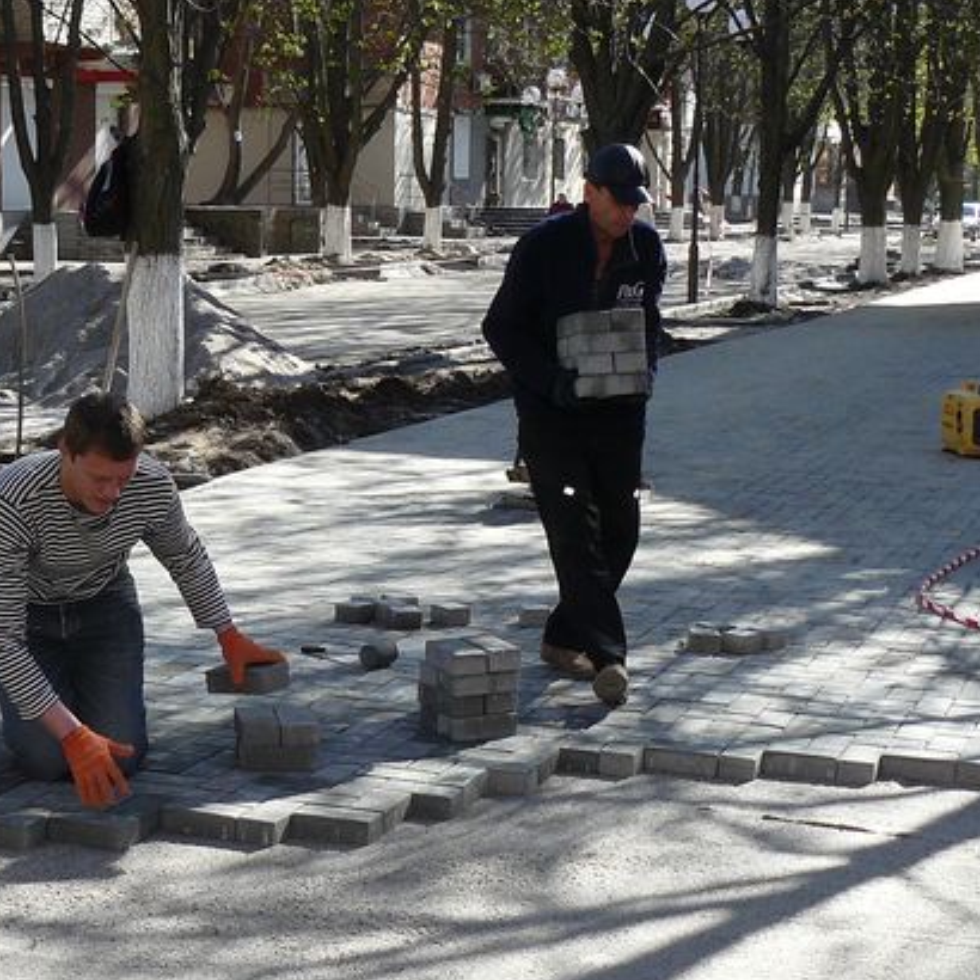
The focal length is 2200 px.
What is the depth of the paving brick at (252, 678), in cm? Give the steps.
Edges: (205, 681), (290, 676)
Real span ≈ 27.0 cm
Apparent span = √((290 - 205)² + (681 - 676)²) = 85 px
Depth = focal length × real span / apparent span = 2200 × 27.0 / 85 = 698.8 cm
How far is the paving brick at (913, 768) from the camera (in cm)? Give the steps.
Edges: (879, 768), (955, 771)
Real span ≈ 21.9 cm
Apparent span = √((955 - 879)² + (771 - 768)²) = 76 px
Depth = focal length × real span / apparent span = 2200 × 21.9 / 76 = 633.9 cm
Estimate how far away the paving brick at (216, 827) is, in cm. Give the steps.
Edges: (160, 822), (287, 831)
Real span ≈ 33.1 cm
Apparent span = √((287 - 160)² + (831 - 822)²) = 127 px
Depth = focal length × real span / apparent span = 2200 × 33.1 / 127 = 573.4 cm
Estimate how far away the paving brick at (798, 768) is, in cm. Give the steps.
Edges: (760, 762), (836, 768)
Real span ≈ 21.9 cm
Apparent span = √((836 - 760)² + (768 - 762)²) = 76 px
Depth = focal length × real span / apparent span = 2200 × 21.9 / 76 = 633.9 cm
